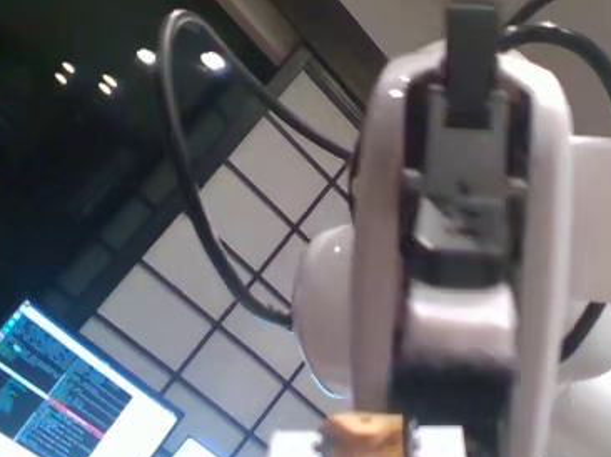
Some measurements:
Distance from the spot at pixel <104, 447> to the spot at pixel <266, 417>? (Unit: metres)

0.5

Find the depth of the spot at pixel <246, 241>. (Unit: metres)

2.7

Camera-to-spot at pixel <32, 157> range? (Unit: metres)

2.7

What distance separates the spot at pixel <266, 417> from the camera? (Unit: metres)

2.7

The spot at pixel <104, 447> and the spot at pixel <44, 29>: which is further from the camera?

spot at pixel <44, 29>

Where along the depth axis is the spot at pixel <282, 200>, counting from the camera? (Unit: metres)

2.8

